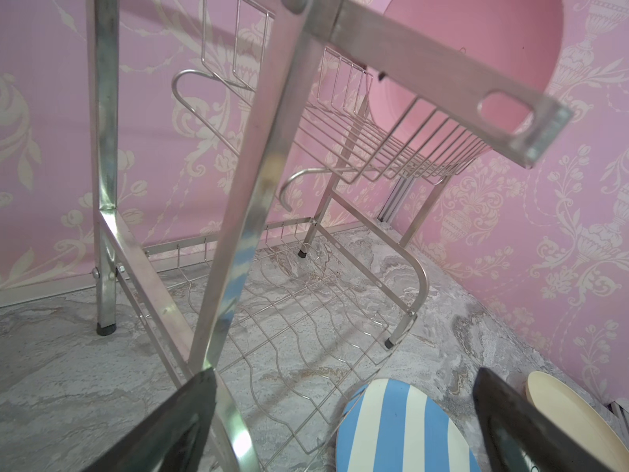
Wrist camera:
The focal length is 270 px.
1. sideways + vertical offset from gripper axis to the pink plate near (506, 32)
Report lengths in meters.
right by 0.173 m, up by 0.137 m
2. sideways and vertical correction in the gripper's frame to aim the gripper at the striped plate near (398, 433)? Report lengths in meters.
right by 0.072 m, down by 0.280 m
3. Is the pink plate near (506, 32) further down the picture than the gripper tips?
no
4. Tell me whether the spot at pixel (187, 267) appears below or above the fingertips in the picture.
above
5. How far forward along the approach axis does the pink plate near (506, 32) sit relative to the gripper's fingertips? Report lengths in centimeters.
27.0 cm
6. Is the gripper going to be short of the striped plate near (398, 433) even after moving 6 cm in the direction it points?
yes
